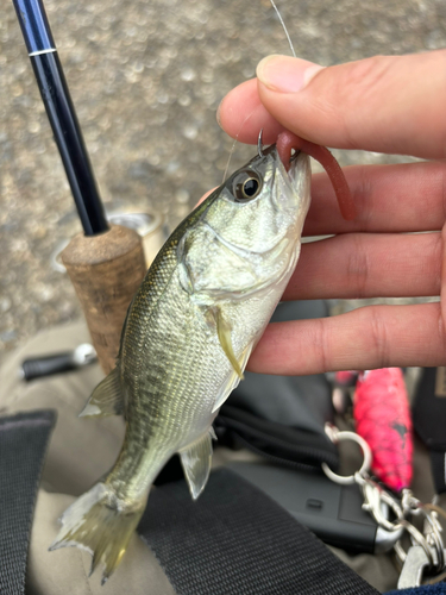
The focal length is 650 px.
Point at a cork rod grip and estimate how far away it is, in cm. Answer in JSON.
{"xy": [106, 283], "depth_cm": 21.2}
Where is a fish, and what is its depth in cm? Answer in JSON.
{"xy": [189, 344], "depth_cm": 18.9}
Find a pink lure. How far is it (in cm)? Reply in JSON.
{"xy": [385, 424], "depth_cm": 23.4}
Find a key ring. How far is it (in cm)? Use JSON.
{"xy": [363, 446], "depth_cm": 22.6}
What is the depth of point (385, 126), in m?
0.172
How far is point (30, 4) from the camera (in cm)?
18.8
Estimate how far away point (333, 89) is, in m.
0.174
